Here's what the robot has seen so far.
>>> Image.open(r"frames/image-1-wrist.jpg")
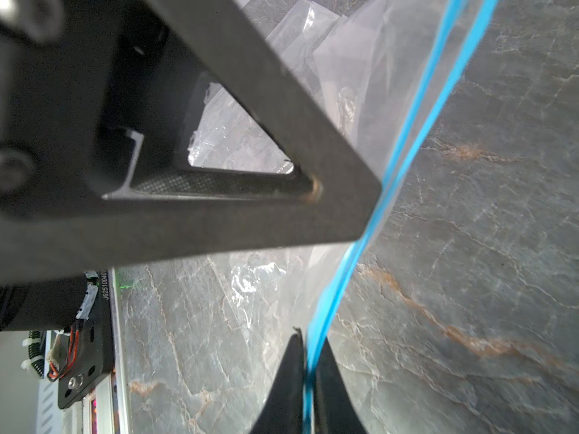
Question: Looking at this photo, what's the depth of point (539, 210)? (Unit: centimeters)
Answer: Depth: 13.1 centimetres.

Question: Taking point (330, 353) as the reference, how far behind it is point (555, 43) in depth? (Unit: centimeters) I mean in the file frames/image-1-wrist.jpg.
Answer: Close to 7.3 centimetres.

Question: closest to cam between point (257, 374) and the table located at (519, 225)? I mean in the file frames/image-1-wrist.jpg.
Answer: The table located at (519, 225) is closest.

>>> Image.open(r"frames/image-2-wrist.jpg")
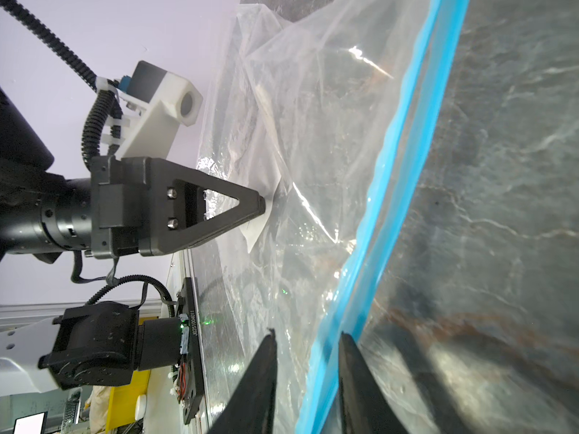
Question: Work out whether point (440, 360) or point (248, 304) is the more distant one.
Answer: Point (248, 304), I'd say.

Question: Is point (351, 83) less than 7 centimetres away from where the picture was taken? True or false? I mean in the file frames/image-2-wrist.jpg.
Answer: false

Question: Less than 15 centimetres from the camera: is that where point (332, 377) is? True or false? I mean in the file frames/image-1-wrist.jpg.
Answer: true

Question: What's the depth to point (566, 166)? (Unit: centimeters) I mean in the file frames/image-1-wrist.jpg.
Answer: Roughly 13.1 centimetres from the viewpoint.

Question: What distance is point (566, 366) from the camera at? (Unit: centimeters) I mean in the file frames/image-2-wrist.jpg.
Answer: Its depth is about 5.8 centimetres.

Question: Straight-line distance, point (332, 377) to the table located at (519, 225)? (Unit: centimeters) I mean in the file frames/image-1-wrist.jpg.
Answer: 14.4 centimetres or so.

